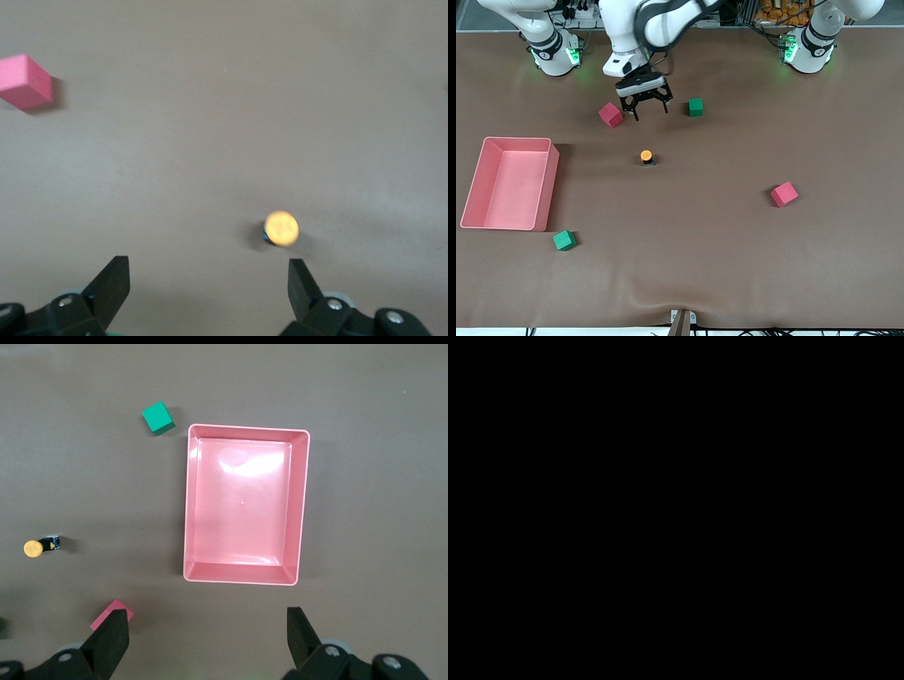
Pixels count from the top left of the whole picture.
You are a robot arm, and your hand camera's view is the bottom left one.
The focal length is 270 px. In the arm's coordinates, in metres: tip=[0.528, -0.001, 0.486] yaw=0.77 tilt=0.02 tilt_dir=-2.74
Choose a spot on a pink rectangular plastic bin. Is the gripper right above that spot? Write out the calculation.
Pink rectangular plastic bin: pixel (245, 576)
Spot straight below the gripper: (222, 515)
Error right in the picture ~ 0.050 m
Error up in the picture ~ -0.128 m
Picture right, in the arm's axes = (cos(yaw), sin(yaw)) = (cos(0.77), sin(0.77)) = (0.718, 0.696)
Picture up, in the arm's axes = (-sin(yaw), cos(yaw)) = (-0.696, 0.718)
Move = error right * picture right + error up * picture up = 0.050 * (0.718, 0.696) + (-0.128) * (-0.696, 0.718) = (0.125, -0.057) m
Goal = tip + move = (0.528, -0.001) + (0.125, -0.057) = (0.653, -0.058) m
Distance to move = sqrt(0.125**2 + (-0.057)**2) = 0.137 m
Lined up (within 0.02 m)? 0.137 >= 0.02, so no
